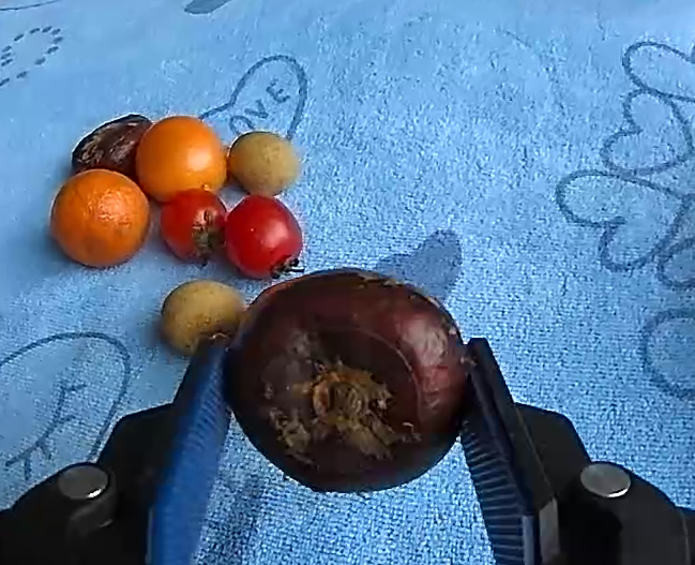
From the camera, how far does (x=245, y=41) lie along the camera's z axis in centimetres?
33.8

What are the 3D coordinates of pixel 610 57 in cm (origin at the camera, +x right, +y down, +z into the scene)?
(12.8, -10.5, 28.6)

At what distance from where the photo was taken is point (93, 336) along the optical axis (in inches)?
9.22

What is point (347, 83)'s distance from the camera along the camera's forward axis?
306 mm

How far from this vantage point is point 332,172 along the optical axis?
272mm

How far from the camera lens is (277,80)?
1.031 ft

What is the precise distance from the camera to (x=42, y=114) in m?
0.327

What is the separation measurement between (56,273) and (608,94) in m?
0.254

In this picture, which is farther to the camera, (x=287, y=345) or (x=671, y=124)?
(x=671, y=124)

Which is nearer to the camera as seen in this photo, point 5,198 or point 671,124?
point 671,124

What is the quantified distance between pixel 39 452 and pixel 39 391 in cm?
2.6

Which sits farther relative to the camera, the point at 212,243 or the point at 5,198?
the point at 5,198

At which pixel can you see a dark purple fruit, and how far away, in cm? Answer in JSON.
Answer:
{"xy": [352, 381], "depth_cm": 10.8}

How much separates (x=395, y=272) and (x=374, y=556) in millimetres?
101

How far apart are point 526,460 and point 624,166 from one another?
19.6cm

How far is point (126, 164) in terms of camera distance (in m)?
0.271

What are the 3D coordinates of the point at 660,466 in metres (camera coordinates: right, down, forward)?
(0.091, 0.056, 0.173)

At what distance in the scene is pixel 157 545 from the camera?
0.073m
